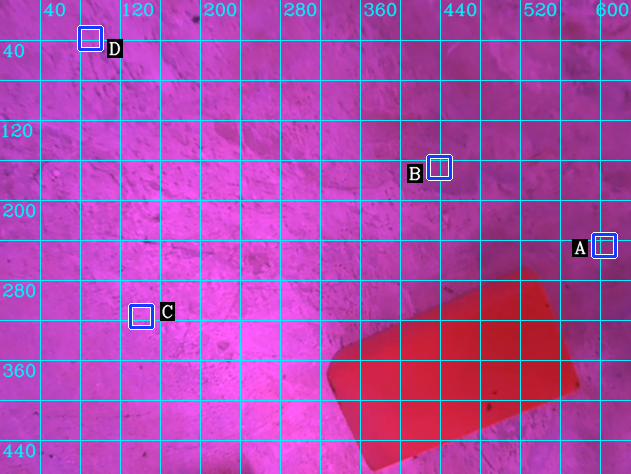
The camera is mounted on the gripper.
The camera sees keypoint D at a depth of 14 centimeters.
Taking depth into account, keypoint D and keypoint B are 10 centimeters apart.
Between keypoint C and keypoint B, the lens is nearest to keypoint B.
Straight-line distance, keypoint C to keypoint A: 13 centimeters.
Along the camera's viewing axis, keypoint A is 11 centimeters out.
